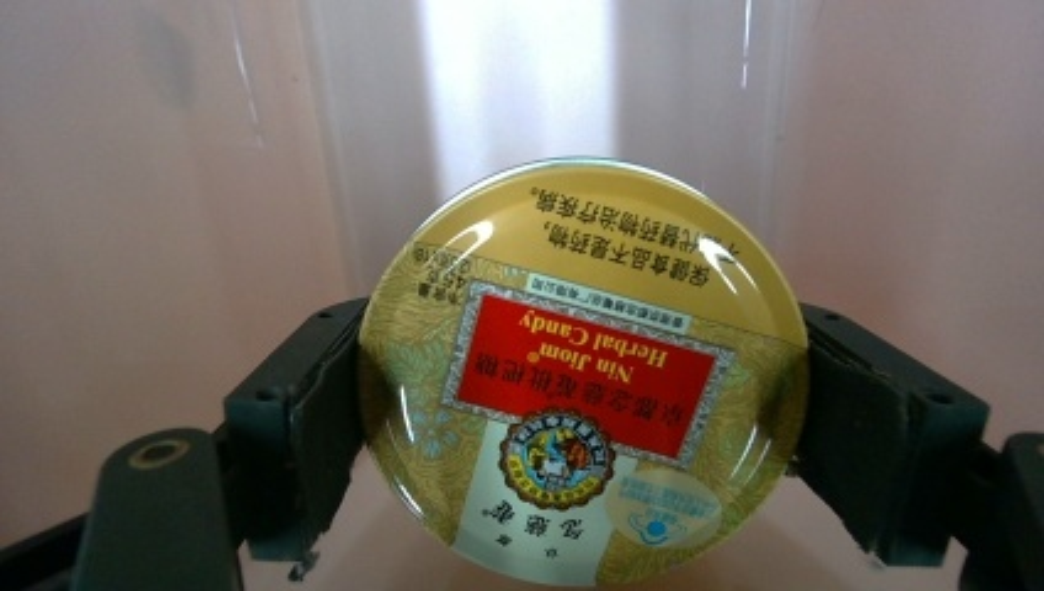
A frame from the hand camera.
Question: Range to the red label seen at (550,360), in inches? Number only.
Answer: 2.8

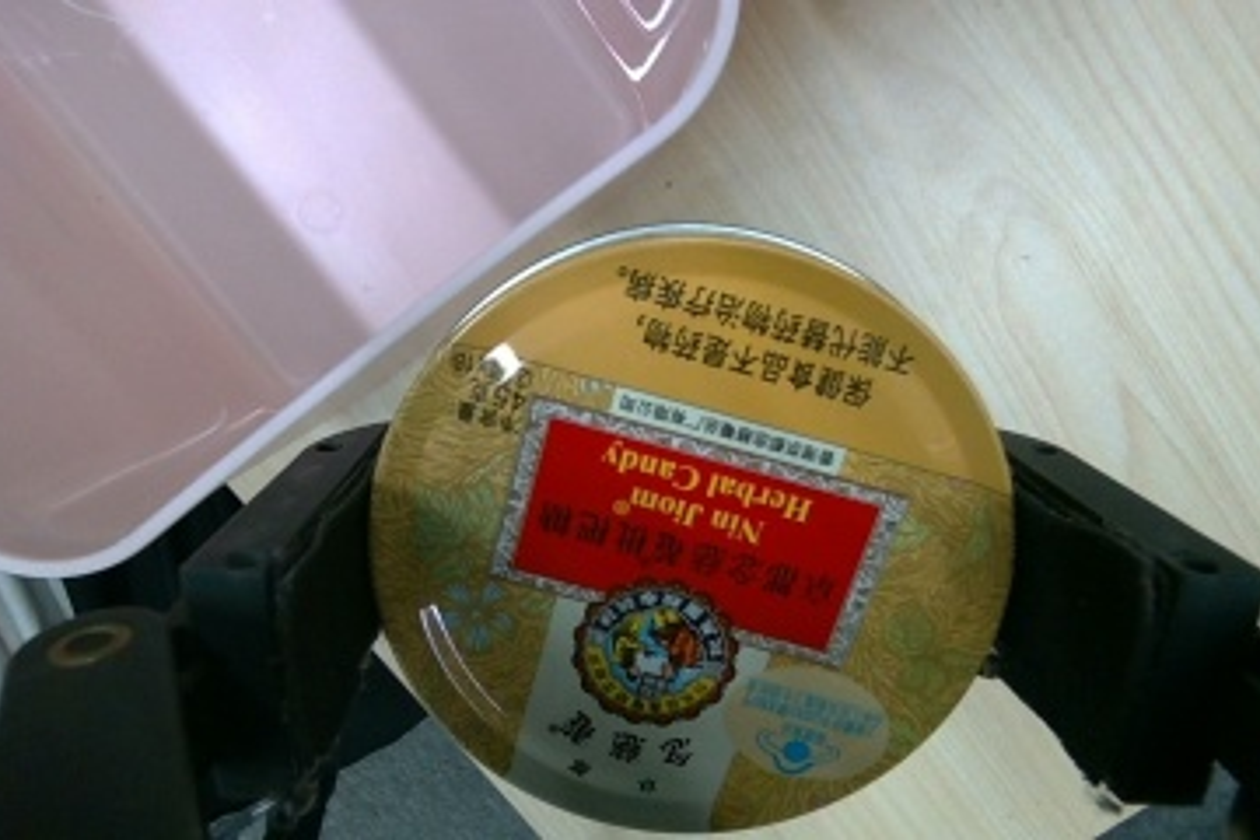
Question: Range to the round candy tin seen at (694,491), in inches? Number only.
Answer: 2.7

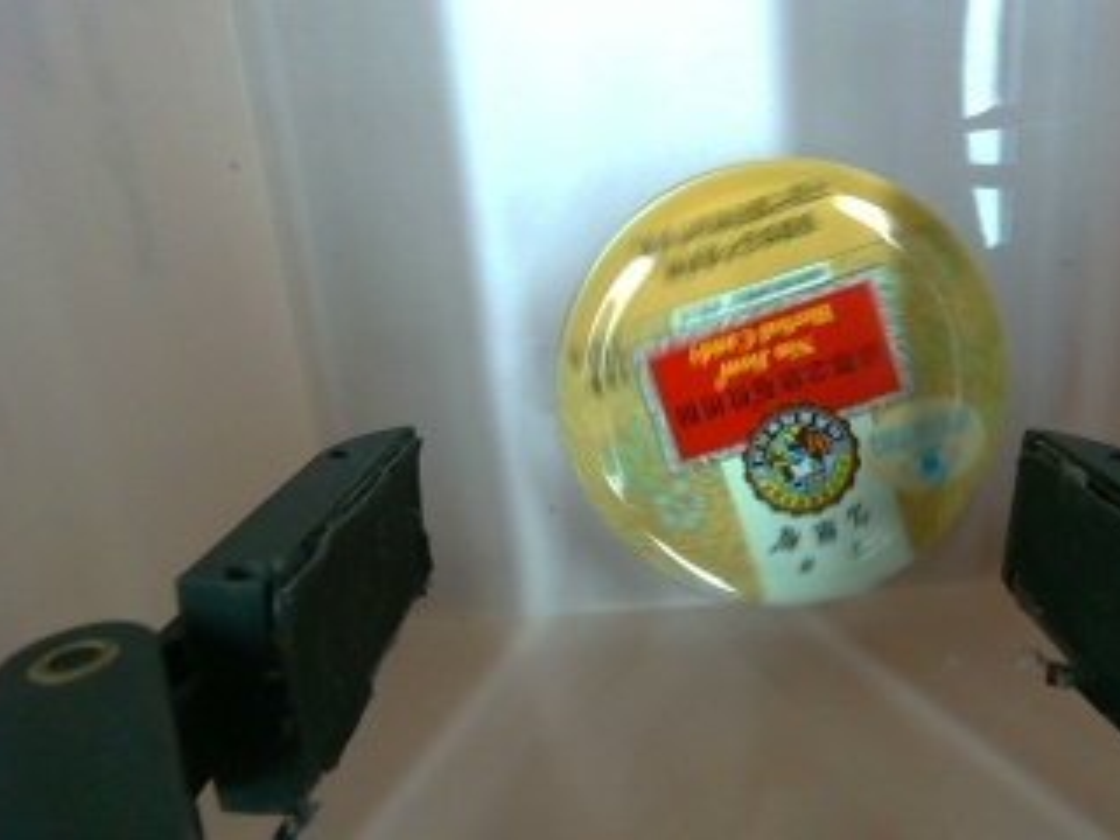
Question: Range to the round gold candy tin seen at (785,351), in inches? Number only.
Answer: 4.6

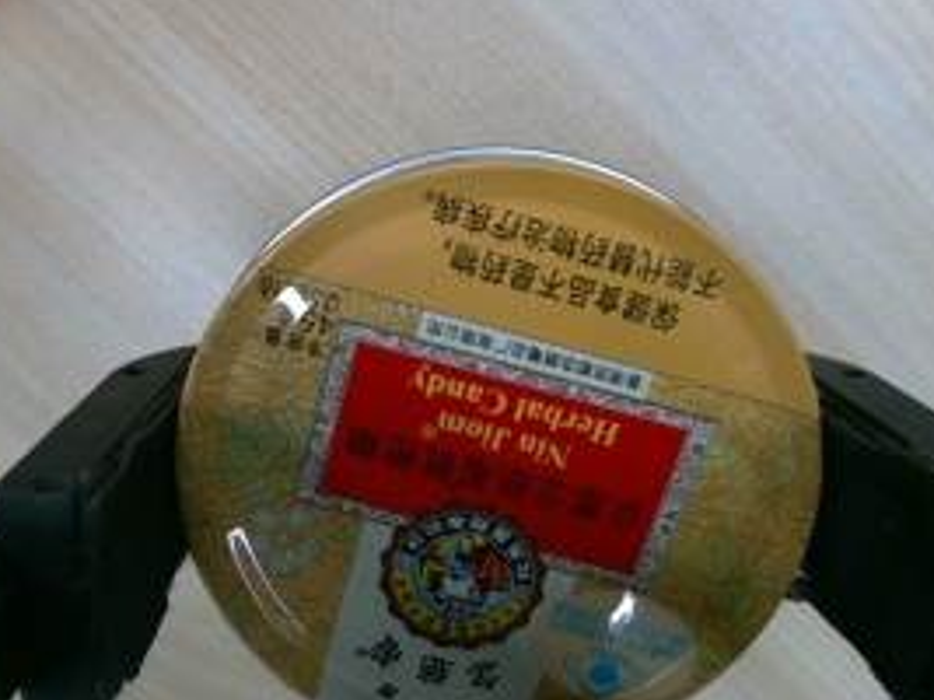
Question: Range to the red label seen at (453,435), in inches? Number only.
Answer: 2.7

